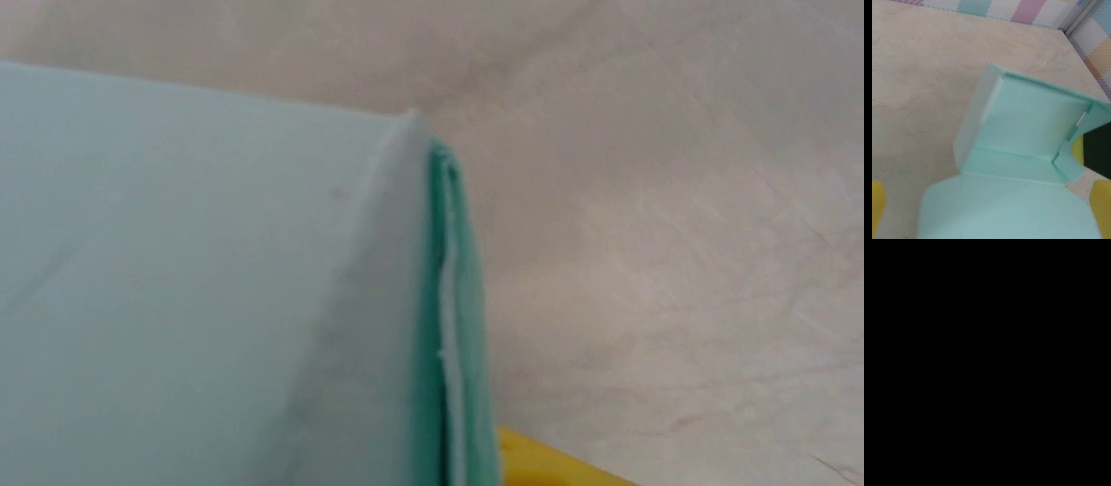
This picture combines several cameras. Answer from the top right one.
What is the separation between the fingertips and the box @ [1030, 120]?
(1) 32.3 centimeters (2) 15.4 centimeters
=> (2) 15.4 centimeters
